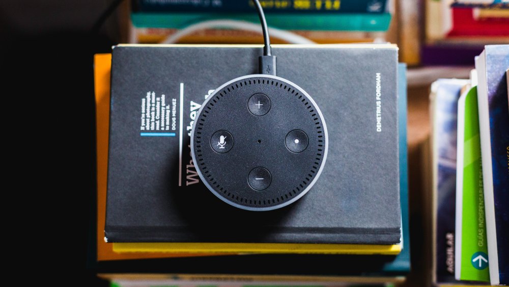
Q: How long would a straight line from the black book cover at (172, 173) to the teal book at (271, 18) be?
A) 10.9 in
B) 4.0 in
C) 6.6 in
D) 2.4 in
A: C
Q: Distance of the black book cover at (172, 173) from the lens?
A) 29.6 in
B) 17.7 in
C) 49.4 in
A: B
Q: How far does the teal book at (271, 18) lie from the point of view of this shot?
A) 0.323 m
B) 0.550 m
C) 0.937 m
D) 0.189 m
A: B
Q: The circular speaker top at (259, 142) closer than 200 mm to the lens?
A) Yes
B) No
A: B
